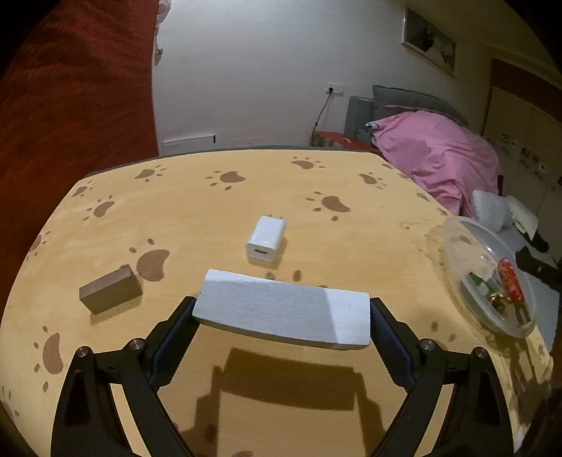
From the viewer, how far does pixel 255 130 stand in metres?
1.50

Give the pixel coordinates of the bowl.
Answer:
(456, 229)

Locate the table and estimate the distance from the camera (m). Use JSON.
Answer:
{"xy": [210, 196], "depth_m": 0.285}

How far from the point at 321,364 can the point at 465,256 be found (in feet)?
0.93

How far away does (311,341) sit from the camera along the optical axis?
0.09 m

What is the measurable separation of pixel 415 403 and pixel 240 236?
216mm

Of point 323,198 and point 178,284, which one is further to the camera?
point 323,198

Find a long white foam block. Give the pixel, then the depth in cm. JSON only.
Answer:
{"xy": [281, 310], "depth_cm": 10.1}

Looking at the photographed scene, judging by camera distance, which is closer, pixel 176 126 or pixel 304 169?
pixel 304 169

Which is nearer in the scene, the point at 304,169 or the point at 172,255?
the point at 172,255

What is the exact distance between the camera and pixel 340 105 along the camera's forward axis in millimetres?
1527

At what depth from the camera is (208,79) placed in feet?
3.74

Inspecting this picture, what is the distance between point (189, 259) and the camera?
20.1 centimetres

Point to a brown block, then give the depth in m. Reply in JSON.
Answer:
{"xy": [110, 293], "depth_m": 0.139}

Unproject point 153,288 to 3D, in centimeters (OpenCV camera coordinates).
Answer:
(-11.7, 4.5, 17.0)

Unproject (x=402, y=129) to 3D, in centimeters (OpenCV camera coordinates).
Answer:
(88.1, -79.9, 126.3)

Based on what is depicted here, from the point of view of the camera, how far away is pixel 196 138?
1397 millimetres

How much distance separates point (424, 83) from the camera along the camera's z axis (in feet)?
4.81

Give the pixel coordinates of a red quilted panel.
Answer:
(70, 105)

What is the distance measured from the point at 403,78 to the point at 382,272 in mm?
2256

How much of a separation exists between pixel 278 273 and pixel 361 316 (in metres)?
0.11

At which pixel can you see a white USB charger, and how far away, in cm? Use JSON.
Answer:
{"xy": [265, 240], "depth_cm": 20.3}

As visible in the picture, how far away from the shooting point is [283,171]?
361mm
